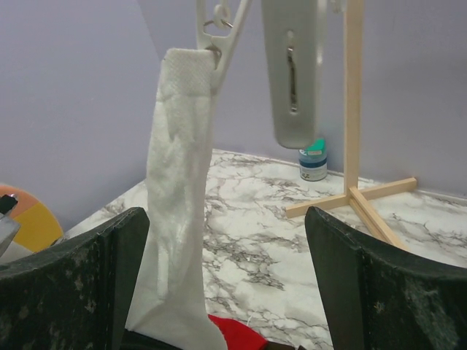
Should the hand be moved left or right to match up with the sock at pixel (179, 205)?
Left

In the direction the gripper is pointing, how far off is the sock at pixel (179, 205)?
2.0 cm

